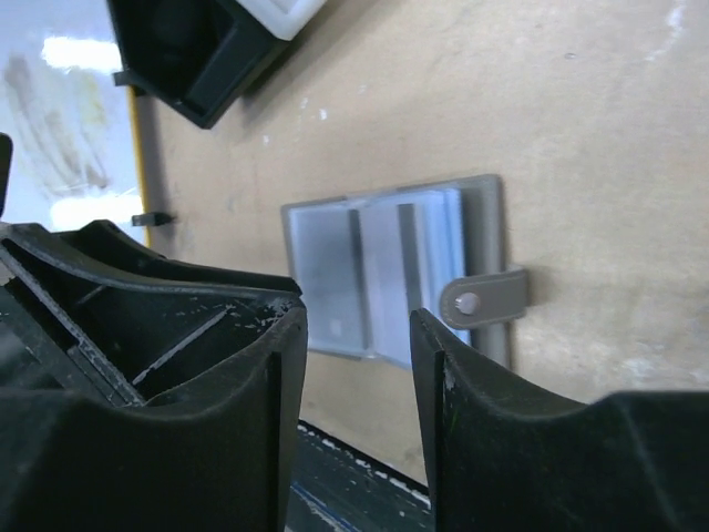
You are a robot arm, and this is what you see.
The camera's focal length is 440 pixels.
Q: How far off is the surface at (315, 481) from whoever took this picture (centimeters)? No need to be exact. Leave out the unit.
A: 35
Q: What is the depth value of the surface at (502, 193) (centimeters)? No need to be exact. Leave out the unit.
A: 20
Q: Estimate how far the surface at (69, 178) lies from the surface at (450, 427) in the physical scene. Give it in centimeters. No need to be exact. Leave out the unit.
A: 56
